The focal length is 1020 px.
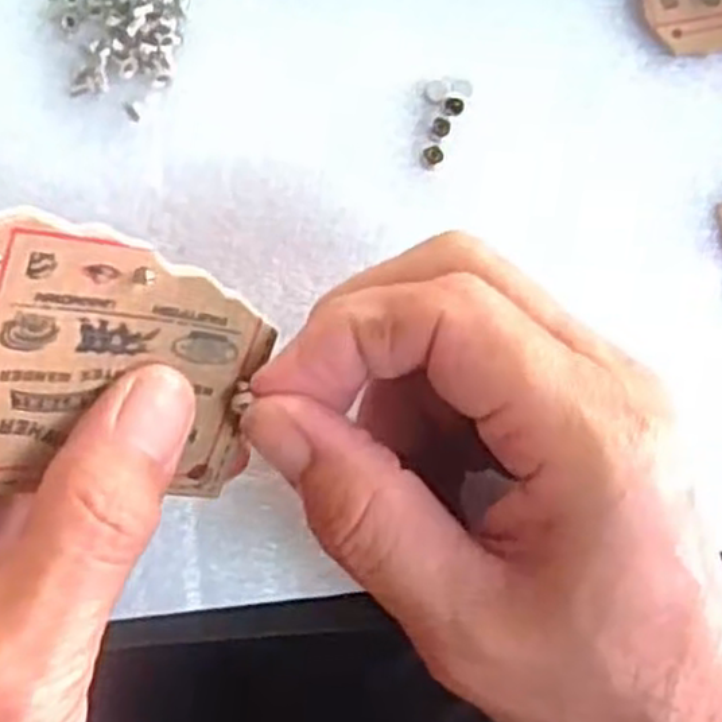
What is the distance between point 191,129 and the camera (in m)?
0.265

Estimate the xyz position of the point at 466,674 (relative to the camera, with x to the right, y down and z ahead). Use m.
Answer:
(0.020, 0.061, 0.196)

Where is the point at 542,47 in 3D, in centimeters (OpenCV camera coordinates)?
(4.9, -8.5, 28.2)

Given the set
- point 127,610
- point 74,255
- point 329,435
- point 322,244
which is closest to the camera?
point 74,255

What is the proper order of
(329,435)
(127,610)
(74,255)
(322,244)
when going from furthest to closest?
(322,244) > (127,610) > (329,435) > (74,255)

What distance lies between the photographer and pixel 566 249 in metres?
0.272

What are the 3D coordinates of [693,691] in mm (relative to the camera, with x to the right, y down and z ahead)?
(63, 63, 197)

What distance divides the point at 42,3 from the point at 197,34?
0.134ft

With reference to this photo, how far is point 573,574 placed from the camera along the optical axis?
186 mm

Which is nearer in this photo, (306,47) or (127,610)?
(127,610)

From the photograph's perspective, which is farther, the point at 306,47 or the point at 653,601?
the point at 306,47

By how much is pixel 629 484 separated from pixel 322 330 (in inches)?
2.53

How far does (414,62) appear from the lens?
27.7 cm

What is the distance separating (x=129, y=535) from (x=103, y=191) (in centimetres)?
11.0

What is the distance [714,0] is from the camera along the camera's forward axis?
0.293 meters

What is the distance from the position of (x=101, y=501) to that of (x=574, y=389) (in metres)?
0.088

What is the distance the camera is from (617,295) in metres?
0.272

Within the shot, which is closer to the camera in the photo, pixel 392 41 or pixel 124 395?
pixel 124 395

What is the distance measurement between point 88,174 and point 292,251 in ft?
0.184

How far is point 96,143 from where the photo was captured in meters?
0.261

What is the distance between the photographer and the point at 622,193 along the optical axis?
0.916ft

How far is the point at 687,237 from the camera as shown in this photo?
0.280m

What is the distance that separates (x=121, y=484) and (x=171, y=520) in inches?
2.63
